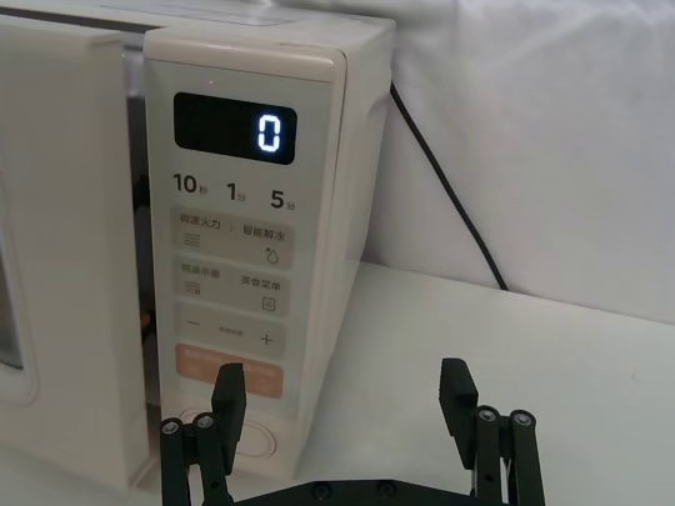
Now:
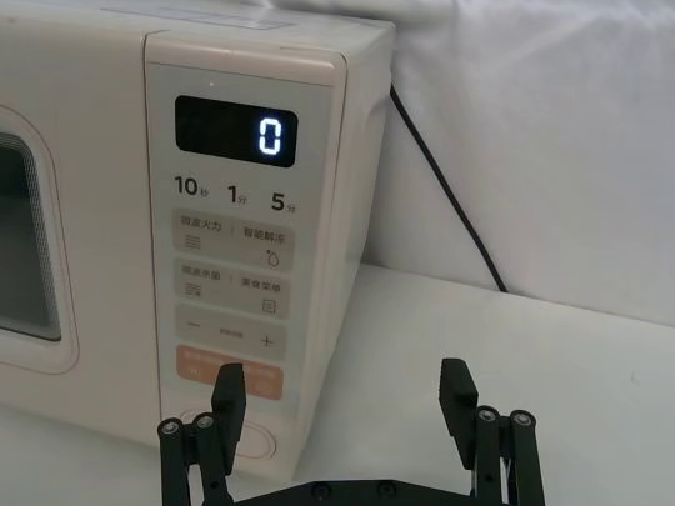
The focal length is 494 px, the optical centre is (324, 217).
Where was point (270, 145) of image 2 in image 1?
[269, 142]
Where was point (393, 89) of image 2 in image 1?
[393, 86]
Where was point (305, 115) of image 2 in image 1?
[304, 112]
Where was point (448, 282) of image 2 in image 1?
[448, 281]
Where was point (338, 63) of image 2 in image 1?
[337, 59]
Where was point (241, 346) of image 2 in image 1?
[241, 345]
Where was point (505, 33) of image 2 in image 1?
[506, 30]
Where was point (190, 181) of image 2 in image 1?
[189, 179]
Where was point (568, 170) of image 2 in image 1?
[568, 168]
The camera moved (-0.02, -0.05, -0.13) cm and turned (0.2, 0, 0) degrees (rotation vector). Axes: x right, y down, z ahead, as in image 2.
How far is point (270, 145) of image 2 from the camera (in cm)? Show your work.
Same point in image 1: (269, 142)
Lens distortion: small
With the camera's turn undone = (269, 142) rotated by (-0.2, 0, 0) degrees = (269, 144)
Disparity in x = 269 - 270 = -1 px, too small to triangulate
Estimated depth ~ 20.2 cm
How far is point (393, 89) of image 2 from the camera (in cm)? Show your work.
Same point in image 1: (393, 86)
Lens distortion: small
With the camera's turn undone = (393, 86) rotated by (-0.2, 0, 0) degrees = (393, 88)
Disparity in y = 88 - 89 = -1 px, too small to triangulate
Estimated depth ~ 46.8 cm
